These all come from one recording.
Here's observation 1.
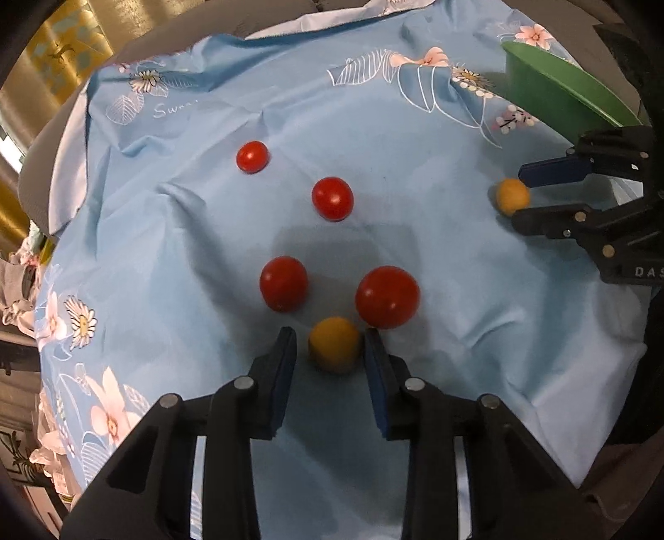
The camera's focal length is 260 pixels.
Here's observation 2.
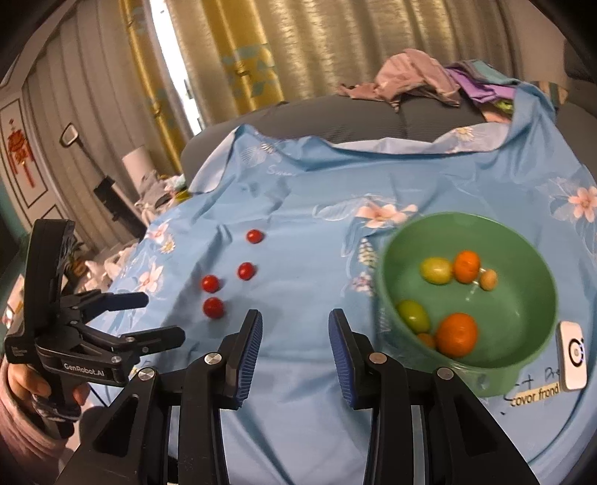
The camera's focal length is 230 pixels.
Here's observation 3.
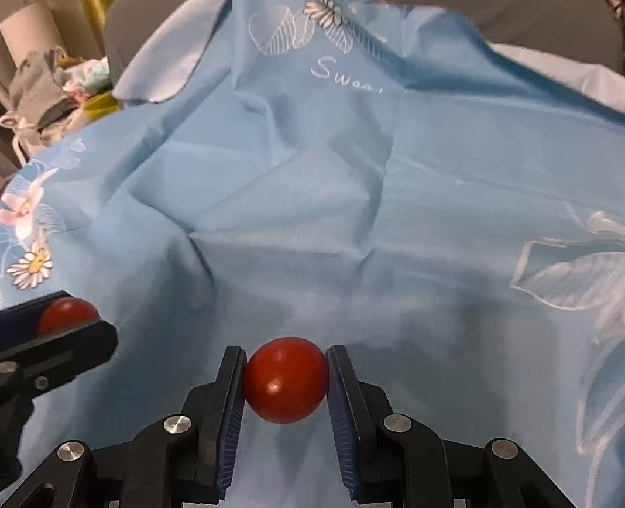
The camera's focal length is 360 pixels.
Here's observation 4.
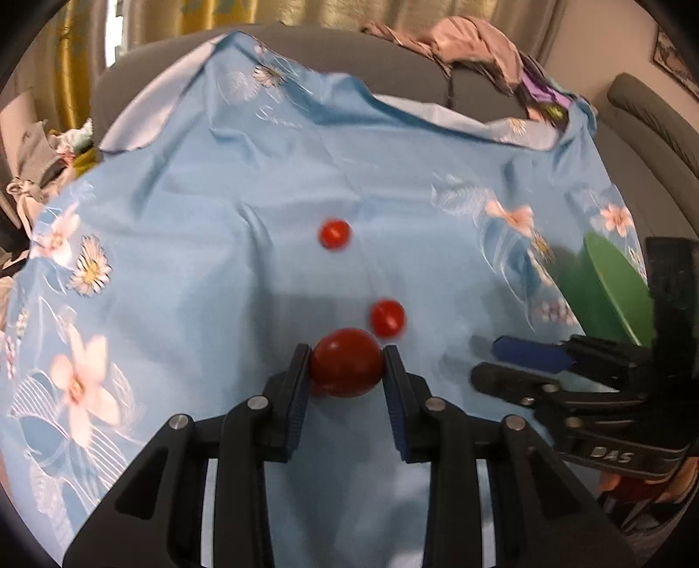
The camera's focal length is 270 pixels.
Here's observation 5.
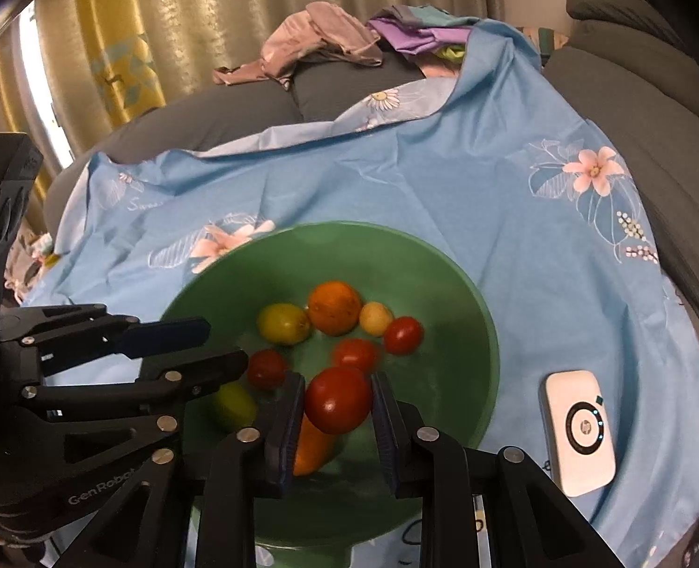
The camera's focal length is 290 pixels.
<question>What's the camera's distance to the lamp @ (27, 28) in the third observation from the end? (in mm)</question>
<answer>about 585 millimetres</answer>
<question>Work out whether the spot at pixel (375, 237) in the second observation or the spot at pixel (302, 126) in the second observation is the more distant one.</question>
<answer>the spot at pixel (302, 126) in the second observation</answer>
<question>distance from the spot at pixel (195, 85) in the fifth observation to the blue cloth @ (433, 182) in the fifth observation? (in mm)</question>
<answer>about 889 millimetres</answer>
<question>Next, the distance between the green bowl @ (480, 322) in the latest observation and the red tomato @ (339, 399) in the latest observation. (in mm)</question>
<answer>about 81 millimetres</answer>
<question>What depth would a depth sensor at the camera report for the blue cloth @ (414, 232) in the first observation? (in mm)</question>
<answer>about 149 millimetres</answer>
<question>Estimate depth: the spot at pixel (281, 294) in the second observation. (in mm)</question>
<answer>about 314 millimetres</answer>
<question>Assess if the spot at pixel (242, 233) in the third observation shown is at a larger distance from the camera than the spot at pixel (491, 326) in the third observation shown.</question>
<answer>yep</answer>
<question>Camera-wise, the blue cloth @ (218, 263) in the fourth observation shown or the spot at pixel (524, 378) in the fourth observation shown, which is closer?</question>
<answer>the spot at pixel (524, 378) in the fourth observation shown</answer>
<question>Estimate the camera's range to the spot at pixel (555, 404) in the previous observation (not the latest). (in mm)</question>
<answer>about 87 millimetres</answer>
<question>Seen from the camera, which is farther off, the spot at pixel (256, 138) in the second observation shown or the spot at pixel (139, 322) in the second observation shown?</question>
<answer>the spot at pixel (256, 138) in the second observation shown</answer>
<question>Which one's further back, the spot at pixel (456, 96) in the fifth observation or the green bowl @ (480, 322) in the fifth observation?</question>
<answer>the spot at pixel (456, 96) in the fifth observation</answer>
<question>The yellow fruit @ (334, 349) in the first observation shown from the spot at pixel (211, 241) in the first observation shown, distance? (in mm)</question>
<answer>about 117 millimetres</answer>
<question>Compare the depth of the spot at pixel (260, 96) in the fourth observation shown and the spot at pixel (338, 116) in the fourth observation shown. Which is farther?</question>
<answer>the spot at pixel (338, 116) in the fourth observation shown</answer>
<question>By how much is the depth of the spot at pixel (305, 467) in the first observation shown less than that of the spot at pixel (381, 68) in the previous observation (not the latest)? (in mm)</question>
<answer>294 millimetres</answer>
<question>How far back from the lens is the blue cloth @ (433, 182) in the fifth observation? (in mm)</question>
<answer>about 395 millimetres</answer>
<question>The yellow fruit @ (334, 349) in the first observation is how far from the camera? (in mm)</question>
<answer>about 109 millimetres</answer>
